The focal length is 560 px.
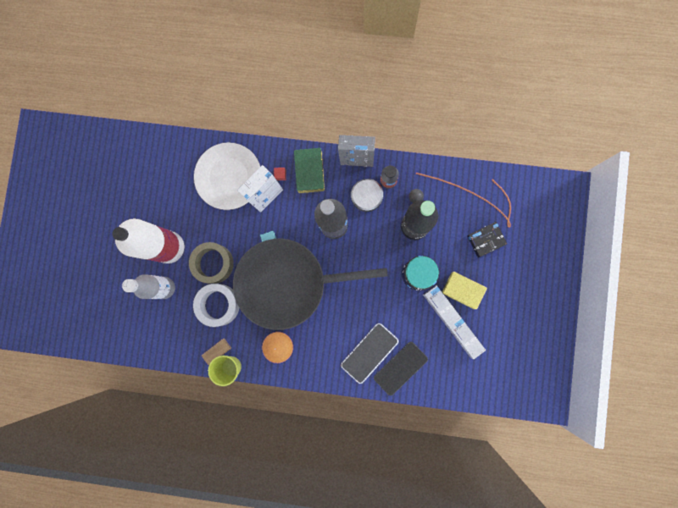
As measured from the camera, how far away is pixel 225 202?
4.986 feet

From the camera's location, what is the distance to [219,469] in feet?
5.085

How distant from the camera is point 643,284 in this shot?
2.354m

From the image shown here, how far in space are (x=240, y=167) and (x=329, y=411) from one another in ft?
4.102

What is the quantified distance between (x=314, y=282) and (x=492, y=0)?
5.672ft

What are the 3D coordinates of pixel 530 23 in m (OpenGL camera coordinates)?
(0.849, 1.021, -2.469)

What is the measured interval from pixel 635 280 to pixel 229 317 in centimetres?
178.2

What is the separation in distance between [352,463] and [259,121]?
149.8 cm

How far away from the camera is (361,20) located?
250.3 centimetres

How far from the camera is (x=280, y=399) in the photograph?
237.9cm

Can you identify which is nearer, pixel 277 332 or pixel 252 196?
pixel 252 196

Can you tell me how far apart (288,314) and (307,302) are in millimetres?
59

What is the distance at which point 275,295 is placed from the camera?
1501 millimetres

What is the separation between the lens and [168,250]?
1413 millimetres

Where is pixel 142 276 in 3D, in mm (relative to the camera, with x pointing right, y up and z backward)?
(-481, -55, -1370)

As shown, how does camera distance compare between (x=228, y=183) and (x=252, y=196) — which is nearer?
(x=252, y=196)

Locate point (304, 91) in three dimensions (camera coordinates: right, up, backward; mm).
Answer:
(-153, 727, -2487)

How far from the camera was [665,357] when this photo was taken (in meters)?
2.326

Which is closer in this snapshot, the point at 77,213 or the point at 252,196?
the point at 252,196

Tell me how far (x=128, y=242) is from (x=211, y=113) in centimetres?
139.2

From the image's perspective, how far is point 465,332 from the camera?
4.698 feet
